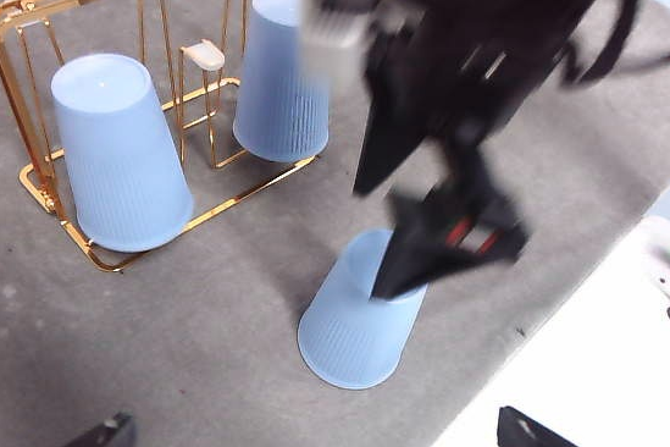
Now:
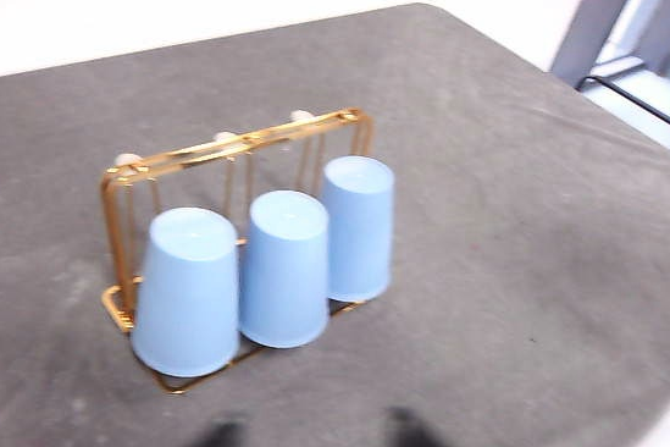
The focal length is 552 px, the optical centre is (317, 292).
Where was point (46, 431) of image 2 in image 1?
out of view
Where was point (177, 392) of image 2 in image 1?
[116, 270]
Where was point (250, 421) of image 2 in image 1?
[198, 293]
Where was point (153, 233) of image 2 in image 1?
[54, 89]
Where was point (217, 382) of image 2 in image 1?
[159, 257]
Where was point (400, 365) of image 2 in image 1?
[351, 225]
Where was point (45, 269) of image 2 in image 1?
out of view
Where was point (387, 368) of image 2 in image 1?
[337, 229]
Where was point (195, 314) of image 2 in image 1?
[117, 178]
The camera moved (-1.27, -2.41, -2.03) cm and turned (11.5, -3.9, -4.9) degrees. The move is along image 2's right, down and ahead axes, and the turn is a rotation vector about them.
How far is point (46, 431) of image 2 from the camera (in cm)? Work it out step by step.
Match in image 1: out of view, so can't triangulate
Estimated depth ≈ 42.0 cm
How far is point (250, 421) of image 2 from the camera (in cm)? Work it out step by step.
Match in image 1: (198, 293)
Lens distortion: small
Without the rotation = (198, 293) rotated by (-11.5, 3.9, 4.9) degrees = (231, 396)
Parallax in y = 396 - 421 = -25 px
Pixels from centre = 396 - 292 = 104 px
Depth = (focal length × move down - pixels from centre × move ahead) / parallax = (552 × (-2.41) - 104 × (-2.03)) / (-25) = (-1330.32 - (-211.12)) / (-25) = -1119.2 / (-25) = 44.8 cm
